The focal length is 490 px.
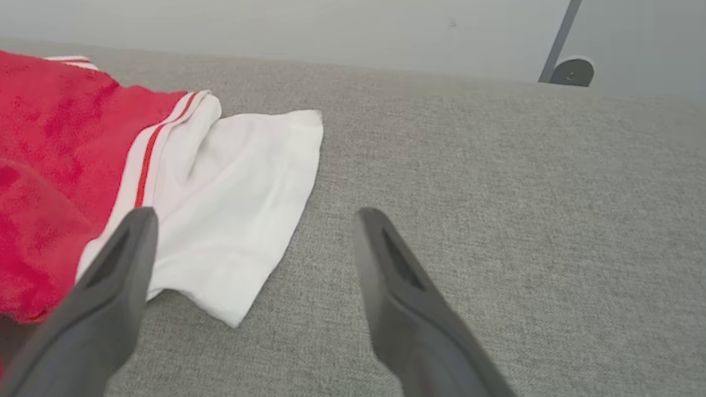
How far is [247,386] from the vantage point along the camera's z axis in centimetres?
16.6

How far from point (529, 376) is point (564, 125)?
0.17m

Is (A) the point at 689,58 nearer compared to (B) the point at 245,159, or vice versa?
(B) the point at 245,159

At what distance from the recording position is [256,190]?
220 millimetres

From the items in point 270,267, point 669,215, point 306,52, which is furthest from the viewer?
point 306,52

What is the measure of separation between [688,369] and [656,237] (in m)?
0.07

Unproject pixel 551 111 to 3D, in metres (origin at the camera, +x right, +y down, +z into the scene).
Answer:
(0.117, -0.053, 0.326)

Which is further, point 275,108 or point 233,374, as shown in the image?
point 275,108

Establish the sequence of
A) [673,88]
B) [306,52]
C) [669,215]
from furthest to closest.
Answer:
[673,88] > [306,52] > [669,215]

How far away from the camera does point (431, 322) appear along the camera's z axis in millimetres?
83

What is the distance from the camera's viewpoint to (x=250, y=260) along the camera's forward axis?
0.20 meters

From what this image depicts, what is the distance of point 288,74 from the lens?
328 millimetres

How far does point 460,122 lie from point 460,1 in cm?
25.8

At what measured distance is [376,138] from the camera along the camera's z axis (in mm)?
276

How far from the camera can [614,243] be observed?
237 mm

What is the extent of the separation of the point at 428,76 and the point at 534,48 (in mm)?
234

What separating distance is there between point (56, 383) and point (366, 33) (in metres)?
0.51

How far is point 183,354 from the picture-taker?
0.555 ft

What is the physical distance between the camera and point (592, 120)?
32.0 cm

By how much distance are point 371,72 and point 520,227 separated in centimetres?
16.0

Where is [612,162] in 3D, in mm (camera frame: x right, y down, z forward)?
(130, -19, 283)

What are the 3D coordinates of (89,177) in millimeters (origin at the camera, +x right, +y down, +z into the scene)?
(-122, -9, 212)

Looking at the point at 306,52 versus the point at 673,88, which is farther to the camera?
the point at 673,88
